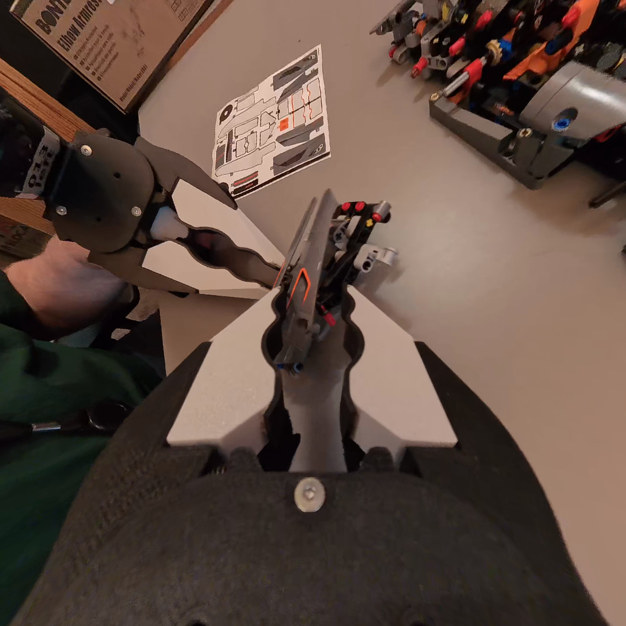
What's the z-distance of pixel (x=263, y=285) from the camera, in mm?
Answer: The depth is 197mm.
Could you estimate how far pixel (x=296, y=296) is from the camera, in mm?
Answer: Looks like 145mm.
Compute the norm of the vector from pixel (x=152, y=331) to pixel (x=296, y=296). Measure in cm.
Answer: About 34.2cm, straight-line.
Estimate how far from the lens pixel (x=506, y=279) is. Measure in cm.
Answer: Looks like 14.9cm.
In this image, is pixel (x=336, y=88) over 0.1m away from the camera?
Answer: Yep.
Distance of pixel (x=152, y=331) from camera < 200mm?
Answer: Nope.
